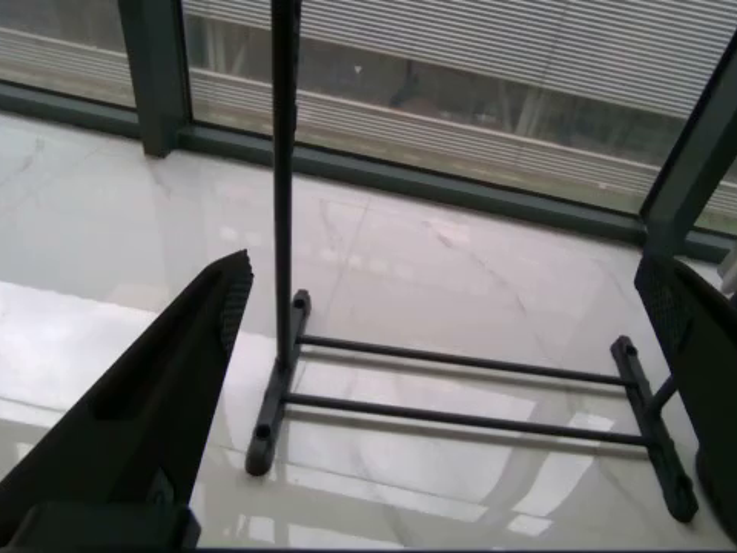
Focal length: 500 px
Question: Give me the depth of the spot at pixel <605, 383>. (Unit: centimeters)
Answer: about 99.7 centimeters

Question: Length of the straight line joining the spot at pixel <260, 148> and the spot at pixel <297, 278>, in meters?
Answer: about 0.520 meters

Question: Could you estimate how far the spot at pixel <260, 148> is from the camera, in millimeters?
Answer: about 1468 millimeters

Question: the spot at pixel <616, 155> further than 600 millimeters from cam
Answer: yep

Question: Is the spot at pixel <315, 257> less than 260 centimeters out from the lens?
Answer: yep

